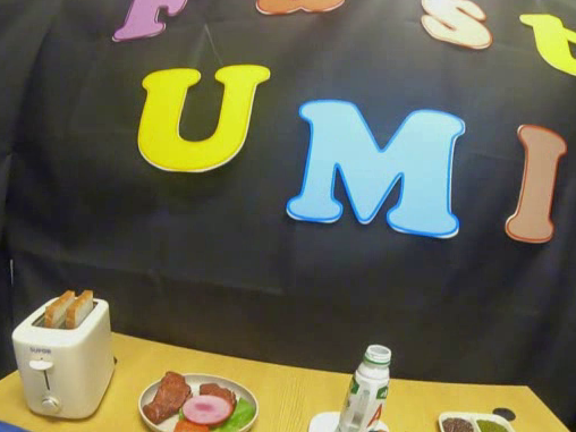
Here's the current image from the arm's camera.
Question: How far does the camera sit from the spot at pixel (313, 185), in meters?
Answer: 0.778 meters.

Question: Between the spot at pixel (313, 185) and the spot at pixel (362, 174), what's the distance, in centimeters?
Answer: 10.5 centimeters.

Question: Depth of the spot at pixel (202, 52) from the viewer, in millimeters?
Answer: 823 millimeters.

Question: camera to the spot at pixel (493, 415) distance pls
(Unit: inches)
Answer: 21.9 inches.

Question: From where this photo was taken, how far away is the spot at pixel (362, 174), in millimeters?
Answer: 763 millimeters.

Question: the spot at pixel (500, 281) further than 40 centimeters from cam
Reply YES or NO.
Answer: YES.

